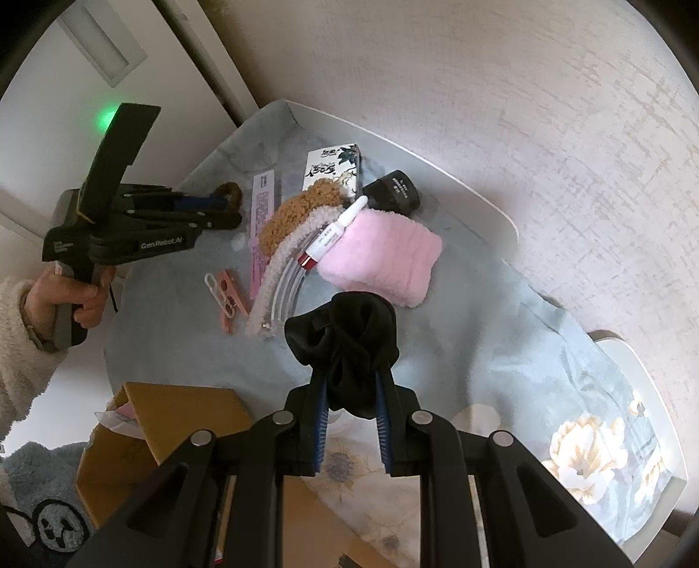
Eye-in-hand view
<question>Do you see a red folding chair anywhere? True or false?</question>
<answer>false</answer>
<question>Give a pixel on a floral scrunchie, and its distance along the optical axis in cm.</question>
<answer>I don't see the floral scrunchie anywhere in the frame.</answer>
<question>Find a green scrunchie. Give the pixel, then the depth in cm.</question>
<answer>There isn't a green scrunchie in this view.</answer>
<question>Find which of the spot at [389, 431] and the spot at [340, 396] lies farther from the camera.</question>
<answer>The spot at [340, 396] is more distant.</answer>
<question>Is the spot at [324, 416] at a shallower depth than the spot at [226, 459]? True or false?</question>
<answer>false</answer>
